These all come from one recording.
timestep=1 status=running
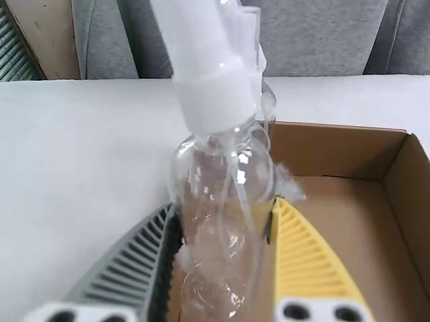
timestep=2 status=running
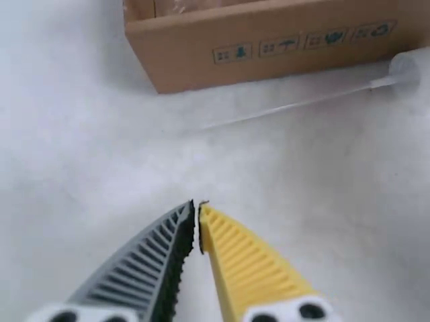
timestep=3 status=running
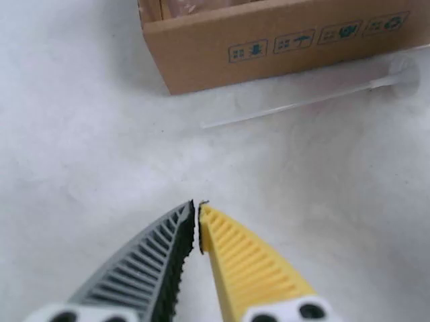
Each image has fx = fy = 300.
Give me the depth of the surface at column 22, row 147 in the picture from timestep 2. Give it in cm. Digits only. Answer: 22.9
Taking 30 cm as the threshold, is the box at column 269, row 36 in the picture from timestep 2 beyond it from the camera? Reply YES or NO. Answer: NO
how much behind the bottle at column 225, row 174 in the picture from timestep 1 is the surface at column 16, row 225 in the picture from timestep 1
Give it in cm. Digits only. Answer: 17.0
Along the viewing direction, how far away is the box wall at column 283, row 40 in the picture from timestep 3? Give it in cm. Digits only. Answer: 18.3
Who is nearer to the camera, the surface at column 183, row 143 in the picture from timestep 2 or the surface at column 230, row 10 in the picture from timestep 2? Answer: surface at column 230, row 10 in the picture from timestep 2
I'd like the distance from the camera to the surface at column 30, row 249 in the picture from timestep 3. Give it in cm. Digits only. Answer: 20.9
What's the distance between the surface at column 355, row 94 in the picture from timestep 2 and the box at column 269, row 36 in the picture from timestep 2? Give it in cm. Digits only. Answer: 8.1
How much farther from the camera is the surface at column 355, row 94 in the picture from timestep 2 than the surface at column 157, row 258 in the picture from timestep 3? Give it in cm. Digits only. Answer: 11.3
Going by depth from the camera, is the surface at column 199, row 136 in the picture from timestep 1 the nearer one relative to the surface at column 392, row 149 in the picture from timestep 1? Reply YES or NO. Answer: YES
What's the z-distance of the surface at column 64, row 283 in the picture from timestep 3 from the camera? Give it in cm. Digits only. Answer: 19.8
